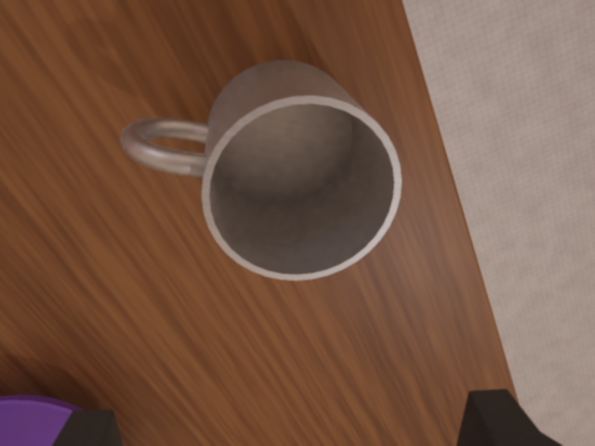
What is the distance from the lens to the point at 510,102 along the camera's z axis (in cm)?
112.9

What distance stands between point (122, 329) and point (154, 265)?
5.4cm

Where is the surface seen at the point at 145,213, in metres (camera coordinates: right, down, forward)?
(-0.087, -0.005, 0.277)

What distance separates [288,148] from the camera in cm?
26.7

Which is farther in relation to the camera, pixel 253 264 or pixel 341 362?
pixel 341 362

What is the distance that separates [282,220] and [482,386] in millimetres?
232

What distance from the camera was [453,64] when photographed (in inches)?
42.08

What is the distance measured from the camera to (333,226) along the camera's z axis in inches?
9.70

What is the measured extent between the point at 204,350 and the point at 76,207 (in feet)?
0.417

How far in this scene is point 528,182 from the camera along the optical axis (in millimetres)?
1235

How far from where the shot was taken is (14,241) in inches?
10.79

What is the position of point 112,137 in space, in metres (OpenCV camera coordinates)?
(-0.097, -0.045, 0.255)

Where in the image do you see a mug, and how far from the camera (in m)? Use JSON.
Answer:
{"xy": [284, 170], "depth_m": 0.273}

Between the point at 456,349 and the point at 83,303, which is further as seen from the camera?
the point at 456,349

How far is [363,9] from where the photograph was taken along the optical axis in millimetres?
244

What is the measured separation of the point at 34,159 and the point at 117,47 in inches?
2.94

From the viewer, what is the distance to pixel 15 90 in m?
0.238

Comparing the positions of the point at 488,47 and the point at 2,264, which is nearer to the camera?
the point at 2,264
